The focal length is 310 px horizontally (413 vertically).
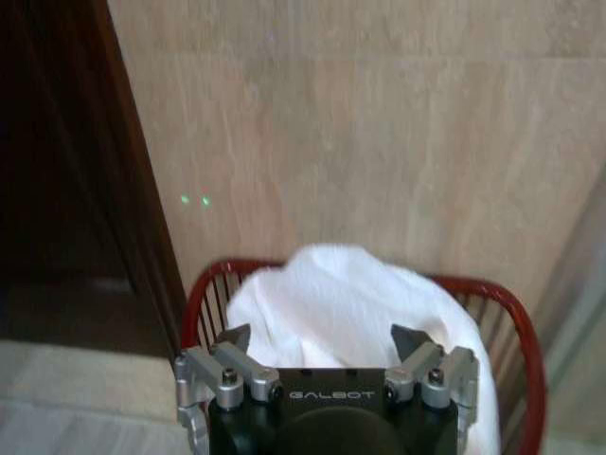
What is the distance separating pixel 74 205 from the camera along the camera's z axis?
1.857ft

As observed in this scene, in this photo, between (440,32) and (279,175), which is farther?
(279,175)

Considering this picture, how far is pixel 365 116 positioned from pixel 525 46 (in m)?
0.15

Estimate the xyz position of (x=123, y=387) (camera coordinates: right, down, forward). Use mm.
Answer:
(-444, 282, 738)

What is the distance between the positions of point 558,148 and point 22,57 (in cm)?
68.8

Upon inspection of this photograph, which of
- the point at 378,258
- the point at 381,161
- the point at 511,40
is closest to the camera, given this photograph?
the point at 511,40

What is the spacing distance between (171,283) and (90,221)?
0.26 meters

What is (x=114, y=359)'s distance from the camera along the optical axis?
77.5 centimetres

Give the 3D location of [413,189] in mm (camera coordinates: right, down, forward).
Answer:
(122, -37, 352)

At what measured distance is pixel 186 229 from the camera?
41.7 centimetres

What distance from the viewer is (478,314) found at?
1.359ft

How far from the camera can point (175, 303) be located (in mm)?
473

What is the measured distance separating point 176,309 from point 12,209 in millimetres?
401

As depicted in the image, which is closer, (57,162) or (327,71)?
(327,71)

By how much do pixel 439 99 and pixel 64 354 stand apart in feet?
3.13

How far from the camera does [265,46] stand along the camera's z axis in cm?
29.9

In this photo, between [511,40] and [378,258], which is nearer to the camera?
[511,40]

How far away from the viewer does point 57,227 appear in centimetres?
60.0

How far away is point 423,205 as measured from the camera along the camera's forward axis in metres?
0.36

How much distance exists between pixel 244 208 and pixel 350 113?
0.522 feet

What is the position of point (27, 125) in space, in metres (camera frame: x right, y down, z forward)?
(-0.451, -0.129, 0.494)

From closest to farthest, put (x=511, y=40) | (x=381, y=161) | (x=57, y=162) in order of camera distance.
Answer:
(x=511, y=40)
(x=381, y=161)
(x=57, y=162)

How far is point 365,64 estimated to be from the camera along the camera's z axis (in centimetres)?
29.7
